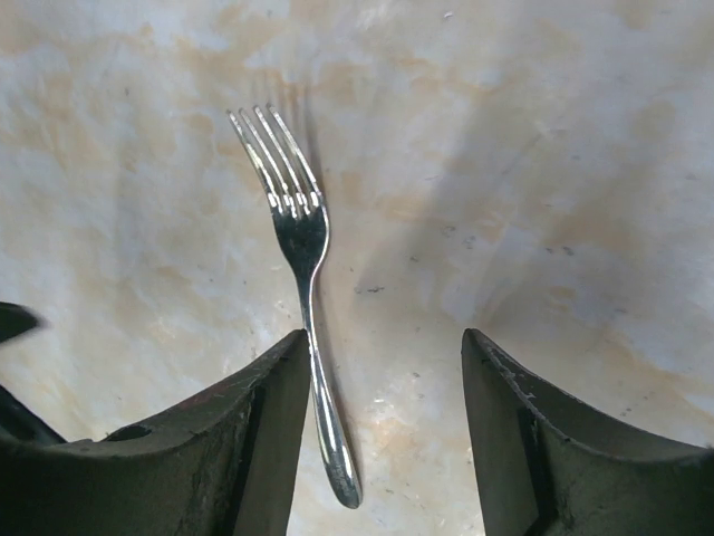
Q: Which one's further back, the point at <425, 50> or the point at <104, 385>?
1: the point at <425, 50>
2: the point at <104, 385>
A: 2
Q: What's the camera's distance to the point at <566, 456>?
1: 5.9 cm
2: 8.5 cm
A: 1
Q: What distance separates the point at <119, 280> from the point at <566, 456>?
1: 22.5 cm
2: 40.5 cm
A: 1
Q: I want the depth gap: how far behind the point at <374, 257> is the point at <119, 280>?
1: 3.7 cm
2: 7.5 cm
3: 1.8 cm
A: 2
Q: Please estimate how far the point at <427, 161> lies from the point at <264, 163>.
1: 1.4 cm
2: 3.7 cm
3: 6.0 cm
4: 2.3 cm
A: 3
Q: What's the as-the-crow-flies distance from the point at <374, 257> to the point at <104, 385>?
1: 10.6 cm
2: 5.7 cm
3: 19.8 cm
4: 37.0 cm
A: 3
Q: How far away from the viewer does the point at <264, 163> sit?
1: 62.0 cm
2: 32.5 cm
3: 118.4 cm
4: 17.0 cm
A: 4
